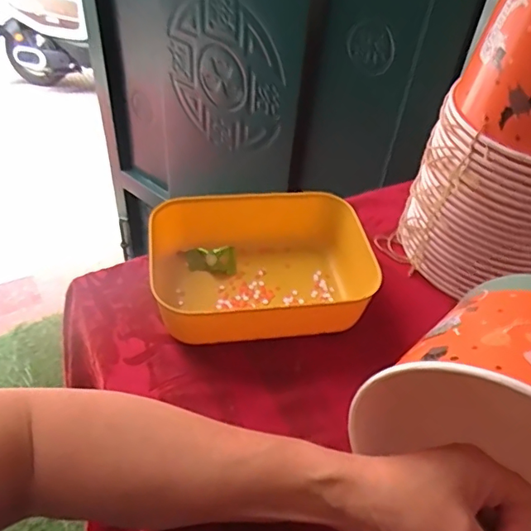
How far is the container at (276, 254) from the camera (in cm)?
47.2
